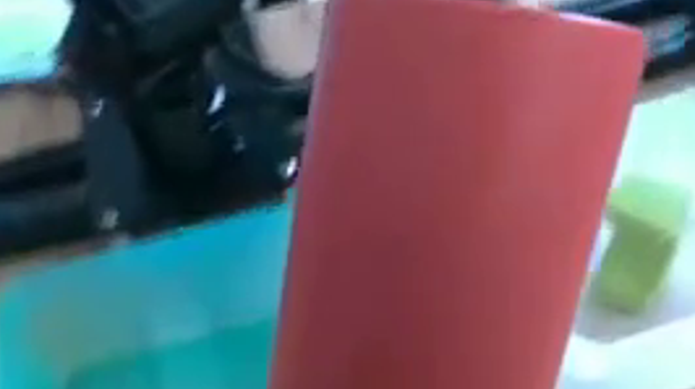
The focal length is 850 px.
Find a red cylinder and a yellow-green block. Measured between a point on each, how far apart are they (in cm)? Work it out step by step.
Red cylinder: at (471, 90), depth ≈ 6.7 cm
Yellow-green block: at (646, 210), depth ≈ 38.2 cm
Offset across the image ≈ 15.4 cm
Depth offset = 38.2 − 6.7 = 31.5 cm
Straight-line distance = √(offset across the image² + depth offset²) = √(15.4² + 31.5²) = 35.1 cm
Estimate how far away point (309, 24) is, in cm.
61.6
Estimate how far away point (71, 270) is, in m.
0.414
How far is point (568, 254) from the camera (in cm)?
7.4
